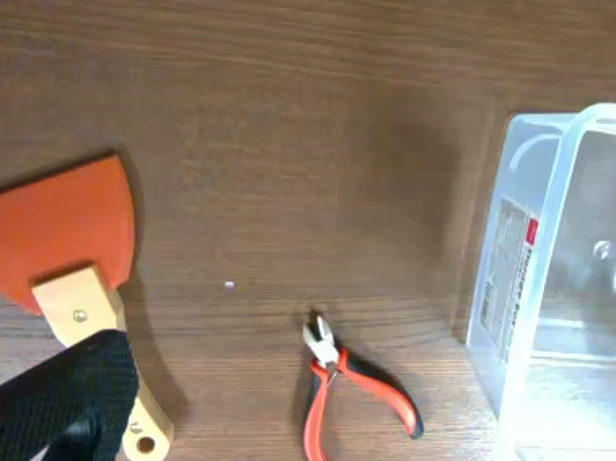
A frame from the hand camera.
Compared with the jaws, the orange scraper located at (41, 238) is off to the left.
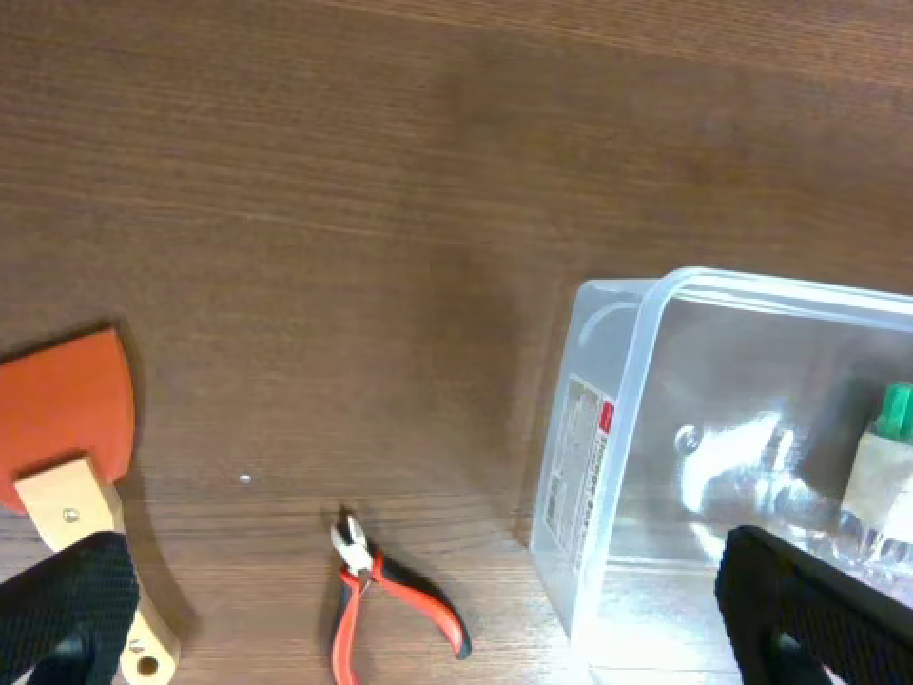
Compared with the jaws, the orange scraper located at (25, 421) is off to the left.
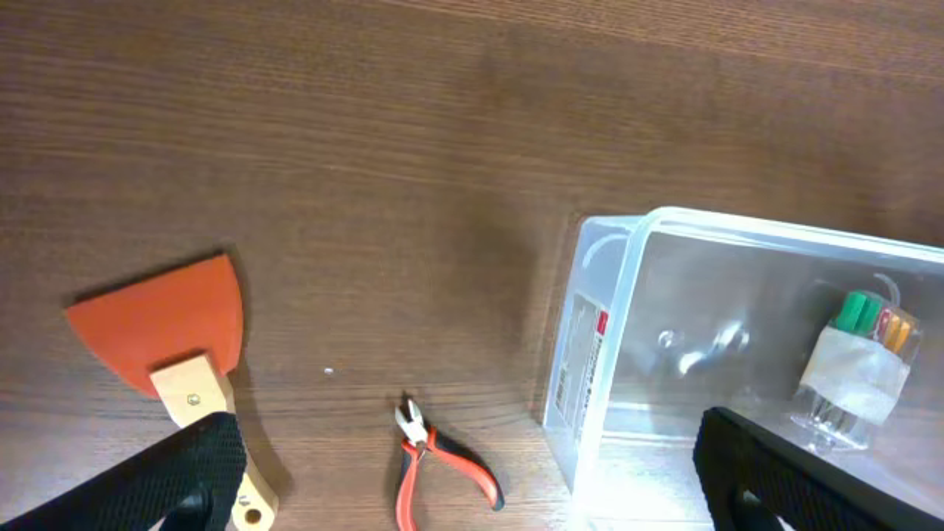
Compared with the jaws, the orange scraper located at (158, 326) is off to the left.
